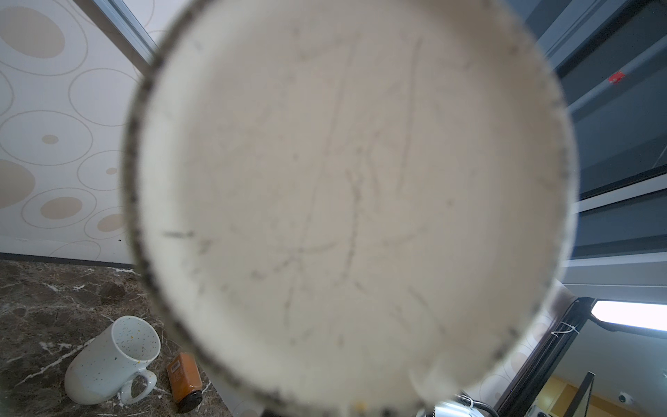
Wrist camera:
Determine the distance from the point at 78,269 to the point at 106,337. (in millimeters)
280 mm
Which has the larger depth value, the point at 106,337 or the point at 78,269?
The point at 78,269
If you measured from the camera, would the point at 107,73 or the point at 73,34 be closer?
The point at 73,34
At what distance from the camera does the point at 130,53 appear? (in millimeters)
384 mm
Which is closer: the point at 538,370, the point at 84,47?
The point at 84,47
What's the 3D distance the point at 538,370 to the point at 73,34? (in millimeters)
1214 mm
